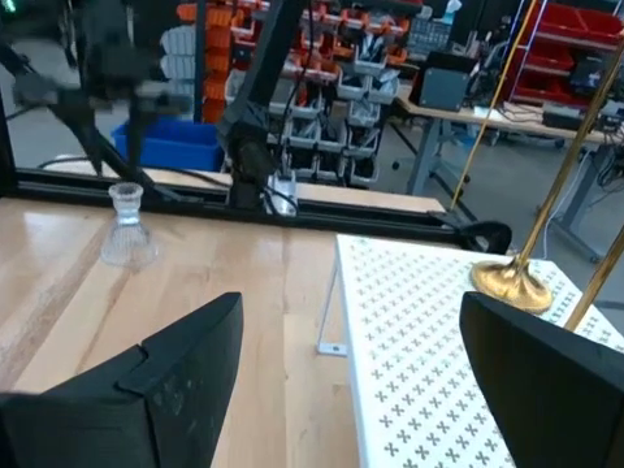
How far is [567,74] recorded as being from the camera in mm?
4345

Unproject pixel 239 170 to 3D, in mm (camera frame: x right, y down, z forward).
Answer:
(-109, -95, 634)

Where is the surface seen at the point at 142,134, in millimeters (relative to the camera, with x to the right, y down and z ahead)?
(-201, -118, 493)

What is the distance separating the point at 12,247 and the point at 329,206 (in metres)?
0.461

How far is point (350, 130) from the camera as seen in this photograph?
2290 millimetres

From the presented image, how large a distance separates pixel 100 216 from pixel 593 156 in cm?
308.6

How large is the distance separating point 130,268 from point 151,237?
0.249ft

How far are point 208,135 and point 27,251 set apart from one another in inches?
76.15

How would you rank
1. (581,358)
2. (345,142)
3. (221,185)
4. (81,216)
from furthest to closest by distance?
1. (345,142)
2. (221,185)
3. (81,216)
4. (581,358)

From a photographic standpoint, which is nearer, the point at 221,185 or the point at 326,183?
the point at 221,185

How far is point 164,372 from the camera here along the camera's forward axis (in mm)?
64

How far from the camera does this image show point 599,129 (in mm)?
2361

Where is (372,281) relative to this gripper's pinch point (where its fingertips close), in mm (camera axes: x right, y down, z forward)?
(38, 19, 224)

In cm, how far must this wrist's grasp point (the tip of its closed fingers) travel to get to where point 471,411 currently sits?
17.2

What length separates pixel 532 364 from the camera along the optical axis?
7.6 cm

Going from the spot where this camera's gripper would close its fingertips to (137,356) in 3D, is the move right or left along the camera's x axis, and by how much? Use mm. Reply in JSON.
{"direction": "left", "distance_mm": 39}

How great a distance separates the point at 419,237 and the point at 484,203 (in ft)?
8.631

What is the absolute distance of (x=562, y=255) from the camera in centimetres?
268.6

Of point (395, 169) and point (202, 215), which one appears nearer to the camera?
point (202, 215)

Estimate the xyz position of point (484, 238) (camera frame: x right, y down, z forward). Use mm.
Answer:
(295, 8, 716)

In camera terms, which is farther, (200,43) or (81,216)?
(200,43)

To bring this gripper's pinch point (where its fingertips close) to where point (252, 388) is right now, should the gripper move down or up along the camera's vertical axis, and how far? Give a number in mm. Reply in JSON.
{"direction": "down", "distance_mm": 127}

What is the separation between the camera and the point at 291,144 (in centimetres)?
226.9

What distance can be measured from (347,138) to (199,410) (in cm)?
230.1

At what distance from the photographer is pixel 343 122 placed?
227.5 cm

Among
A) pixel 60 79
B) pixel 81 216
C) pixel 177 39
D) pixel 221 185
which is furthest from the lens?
pixel 177 39

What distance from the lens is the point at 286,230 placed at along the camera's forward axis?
26.14 inches
